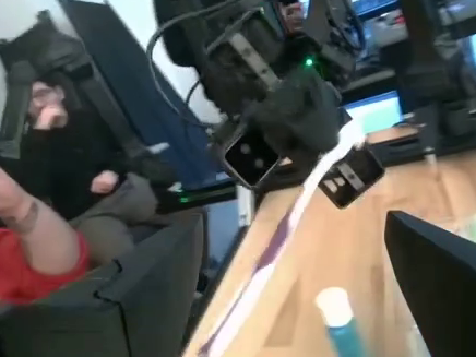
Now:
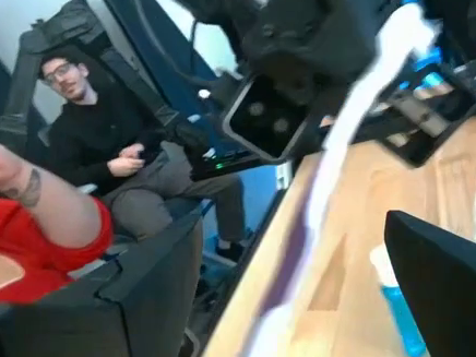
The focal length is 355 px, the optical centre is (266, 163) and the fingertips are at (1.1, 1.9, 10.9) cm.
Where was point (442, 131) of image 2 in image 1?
[360, 188]
